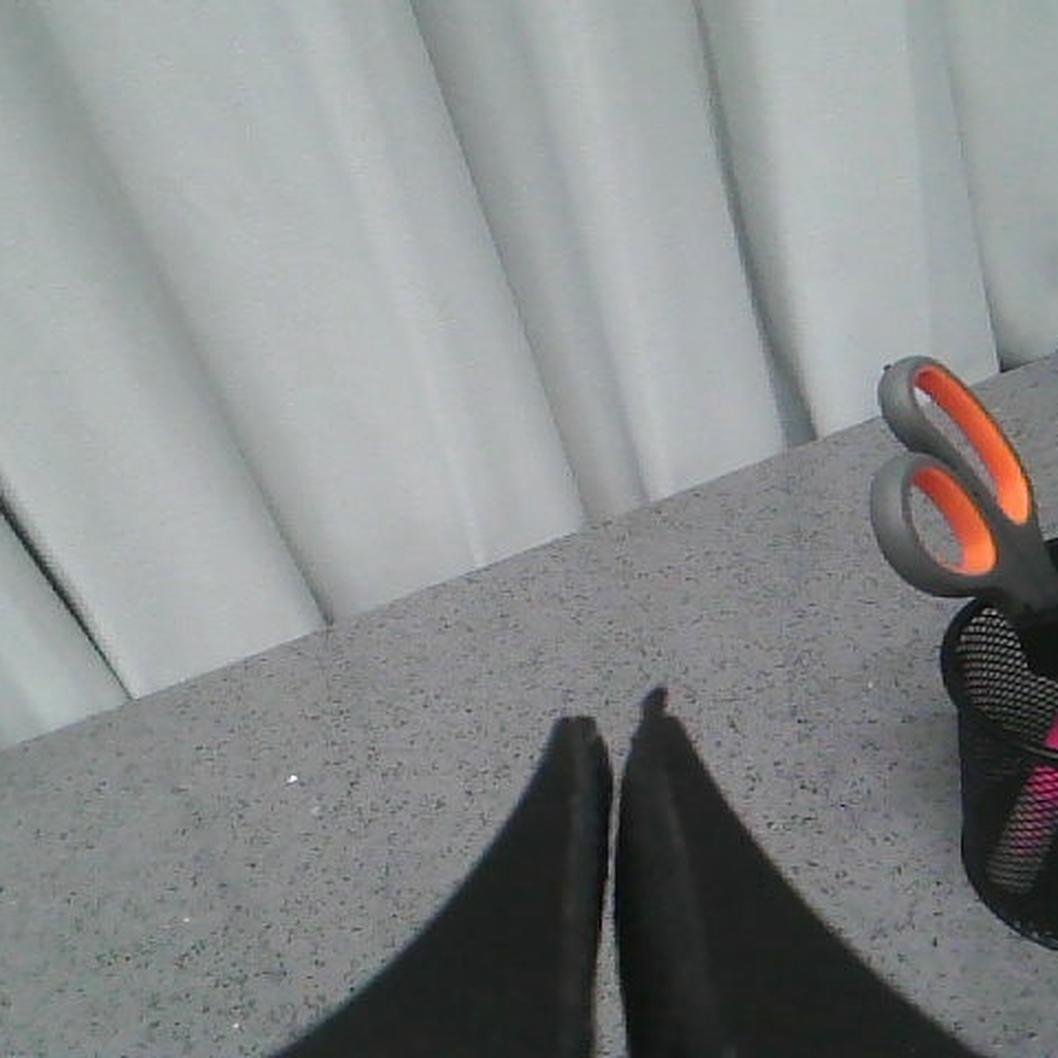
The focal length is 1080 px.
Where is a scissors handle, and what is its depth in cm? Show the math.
Position in the image: (995, 571)
Endpoints: (875, 478), (1026, 607)
Size in the image = sqrt((1026 - 875)**2 + (607 - 478)**2) = 199 px
True size ~ 5.9 cm
Distance = focal length * true size / size in the image = 1080 * 5.9 / 199 = 32.0 cm
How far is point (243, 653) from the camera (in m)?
0.592
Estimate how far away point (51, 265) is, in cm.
46.6
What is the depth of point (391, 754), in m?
0.510
